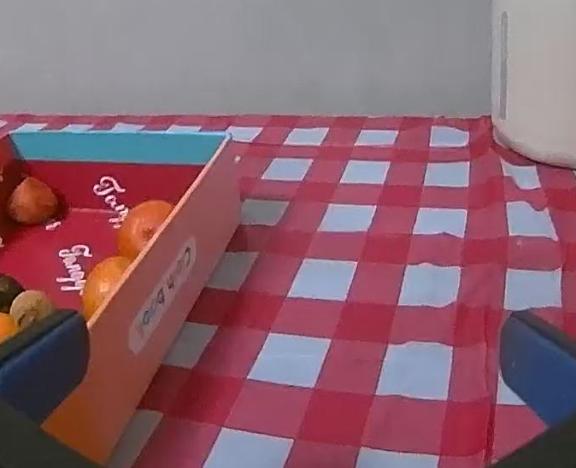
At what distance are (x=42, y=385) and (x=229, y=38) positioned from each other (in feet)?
1.67

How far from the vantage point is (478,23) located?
1.650 ft

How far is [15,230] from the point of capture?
399mm

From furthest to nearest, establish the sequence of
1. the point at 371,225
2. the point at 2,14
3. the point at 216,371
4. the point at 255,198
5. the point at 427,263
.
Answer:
the point at 2,14 → the point at 255,198 → the point at 371,225 → the point at 427,263 → the point at 216,371

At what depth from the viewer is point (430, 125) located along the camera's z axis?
48.8 centimetres

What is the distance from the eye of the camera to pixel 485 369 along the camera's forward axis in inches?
10.22

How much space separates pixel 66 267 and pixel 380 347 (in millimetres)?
188

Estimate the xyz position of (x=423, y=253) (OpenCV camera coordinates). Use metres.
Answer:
(0.073, 0.011, 0.341)

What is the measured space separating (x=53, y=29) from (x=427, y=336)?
1.722ft

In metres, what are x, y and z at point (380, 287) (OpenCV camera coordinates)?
(0.047, 0.027, 0.321)

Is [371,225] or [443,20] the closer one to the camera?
[371,225]

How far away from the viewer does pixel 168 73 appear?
1.990 feet

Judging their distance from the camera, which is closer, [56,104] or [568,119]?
[568,119]

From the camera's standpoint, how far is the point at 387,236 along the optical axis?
1.184 ft

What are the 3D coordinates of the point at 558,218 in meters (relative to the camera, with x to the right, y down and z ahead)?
(0.159, -0.007, 0.353)

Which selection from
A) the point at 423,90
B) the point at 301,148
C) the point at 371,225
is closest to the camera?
the point at 371,225

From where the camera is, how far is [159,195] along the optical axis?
395mm

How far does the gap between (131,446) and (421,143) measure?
1.020 ft

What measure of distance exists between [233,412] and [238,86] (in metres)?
0.40

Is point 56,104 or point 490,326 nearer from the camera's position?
point 490,326

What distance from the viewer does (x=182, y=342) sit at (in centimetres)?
29.9

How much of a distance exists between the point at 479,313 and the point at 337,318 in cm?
6.8

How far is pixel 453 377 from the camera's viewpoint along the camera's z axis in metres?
0.26
